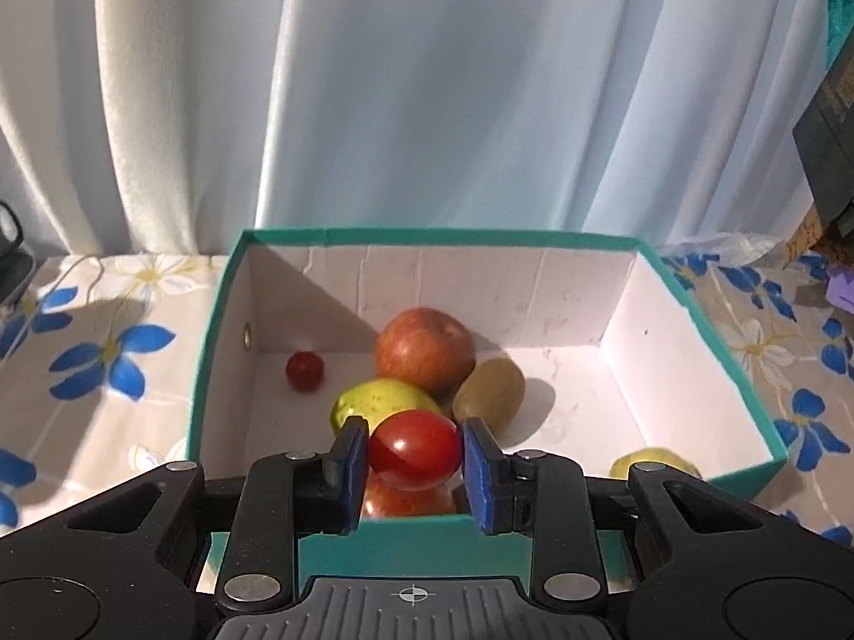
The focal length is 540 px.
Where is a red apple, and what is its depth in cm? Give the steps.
Pixel: (424, 348)
Edges: (380, 333), (474, 366)
Size in the image = √((474 − 380)² + (366 − 333)²) = 100 px
Actual size ≈ 6.5 cm
Distance from the camera = focal length × actual size ÷ size in the image = 540 × 6.5 ÷ 100 = 35.1 cm
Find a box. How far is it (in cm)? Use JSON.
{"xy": [625, 369], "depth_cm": 39.8}
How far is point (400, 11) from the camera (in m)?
0.381
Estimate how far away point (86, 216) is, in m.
0.465
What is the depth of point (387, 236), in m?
0.350
